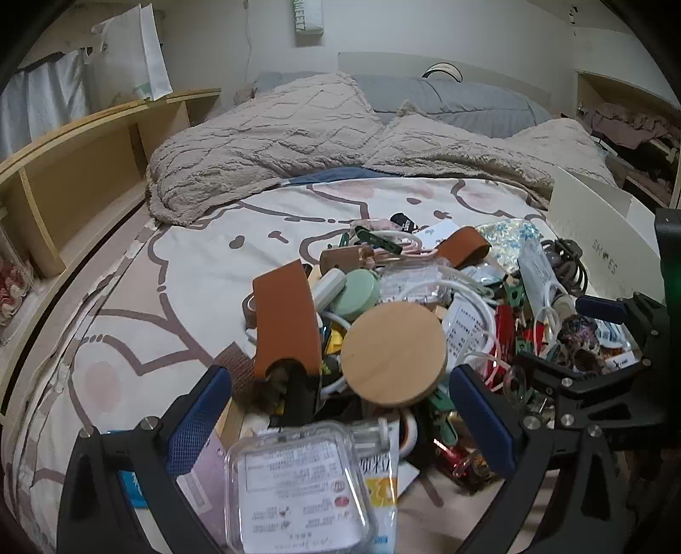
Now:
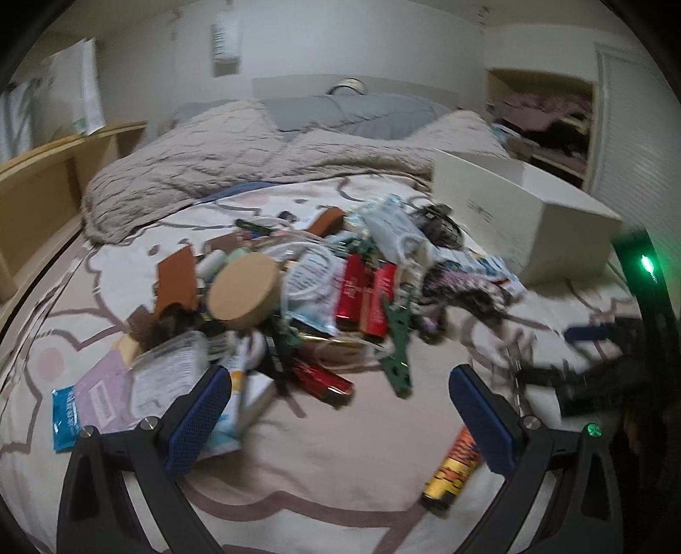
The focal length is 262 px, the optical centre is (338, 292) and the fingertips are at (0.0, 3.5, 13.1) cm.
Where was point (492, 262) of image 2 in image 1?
[614, 325]
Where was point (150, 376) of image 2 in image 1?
[265, 471]
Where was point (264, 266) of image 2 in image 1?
[432, 335]
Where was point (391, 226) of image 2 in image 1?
[538, 270]
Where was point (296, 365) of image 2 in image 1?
[442, 447]
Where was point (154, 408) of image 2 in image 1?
[286, 528]
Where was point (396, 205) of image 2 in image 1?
[535, 238]
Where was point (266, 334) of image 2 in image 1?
[417, 415]
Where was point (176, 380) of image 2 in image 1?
[314, 493]
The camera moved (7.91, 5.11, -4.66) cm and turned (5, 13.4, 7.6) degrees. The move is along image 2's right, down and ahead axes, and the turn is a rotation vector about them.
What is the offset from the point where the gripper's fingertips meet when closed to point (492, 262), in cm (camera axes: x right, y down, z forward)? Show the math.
In image 1: (614, 325)
Lens distortion: significant, but it mostly cancels in the depth
Corrected for the turn = (614, 325) rotated by (-5, -13.4, -7.6) degrees = (513, 313)
Parallax in y = 313 - 262 = 51 px
Pixels from centre = 313 - 292 = 21 px
Depth = (focal length * move down - pixels from centre * move ahead) / parallax = (262 * 5.11 - 21 * (-4.66)) / 51 = (1338.82 - (-97.86)) / 51 = 1436.68 / 51 = 28.2 cm
Right of the camera ≈ 19.1 cm
Down from the camera ≈ -3.7 cm
From the fingertips = (right, down, depth) - fingertips = (19.1, -3.7, 28.2) - (0.0, 3.5, 13.1) = (19.1, -7.2, 15.1) cm
Between the fingers? no
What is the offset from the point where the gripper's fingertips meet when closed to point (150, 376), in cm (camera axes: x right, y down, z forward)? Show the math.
In image 1: (265, 471)
Lens distortion: too large to triangulate
Depth ≈ 13.2 cm
Right of the camera ≈ -12.3 cm
Down from the camera ≈ 5.5 cm
From the fingertips = (right, down, depth) - fingertips = (-12.3, 5.5, 13.2) - (0.0, 3.5, 13.1) = (-12.3, 2.0, 0.1) cm
Between the fingers? no
